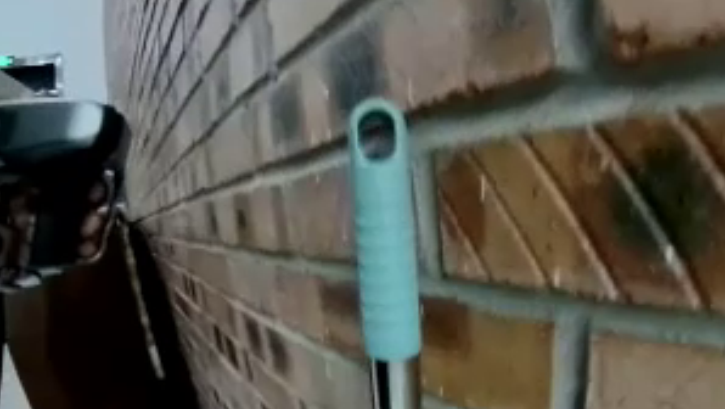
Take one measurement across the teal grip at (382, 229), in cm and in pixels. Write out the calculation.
Real span: about 1.6 cm
Endpoints: (355, 231), (415, 227)
Apparent span = sqrt((415 - 355)^2 + (231 - 227)^2) = 60 px
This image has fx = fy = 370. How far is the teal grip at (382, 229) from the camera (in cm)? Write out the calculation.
Distance from the camera = focal length * real span / apparent span = 370 * 1.6 / 60 = 9.9 cm
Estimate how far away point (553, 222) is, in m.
0.105
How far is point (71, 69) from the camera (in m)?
3.219
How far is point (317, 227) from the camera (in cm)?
21.6
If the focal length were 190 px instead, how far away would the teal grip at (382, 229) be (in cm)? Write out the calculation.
Distance from the camera = focal length * real span / apparent span = 190 * 1.6 / 60 = 5.1 cm
